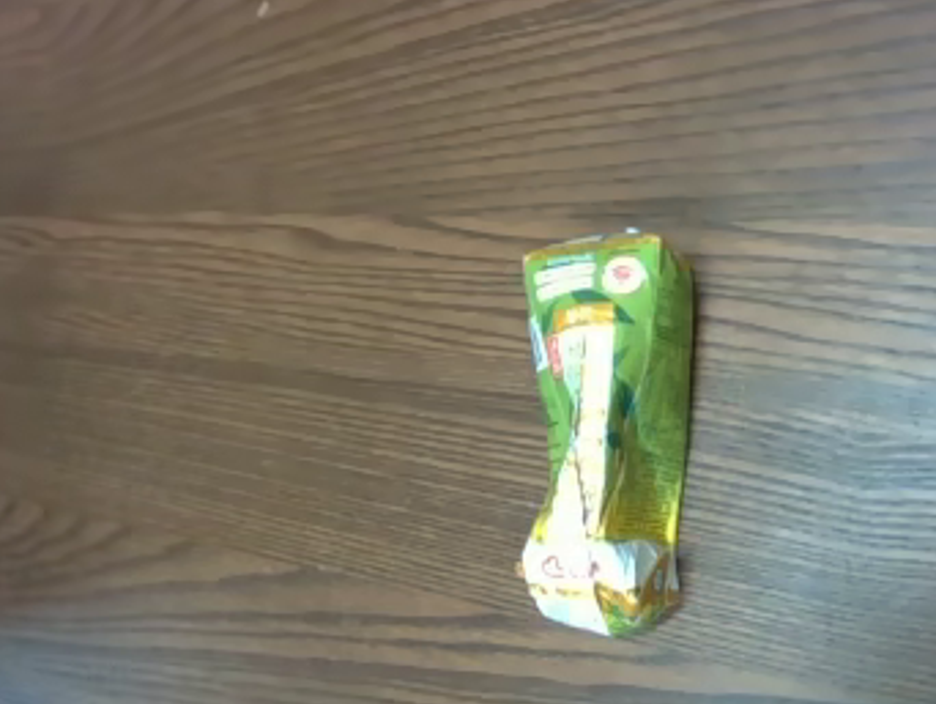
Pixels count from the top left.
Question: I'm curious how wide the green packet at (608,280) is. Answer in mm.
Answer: 51 mm

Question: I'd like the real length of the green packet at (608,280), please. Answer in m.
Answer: 0.138 m

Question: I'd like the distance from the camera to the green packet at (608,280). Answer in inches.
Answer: 12.1 in

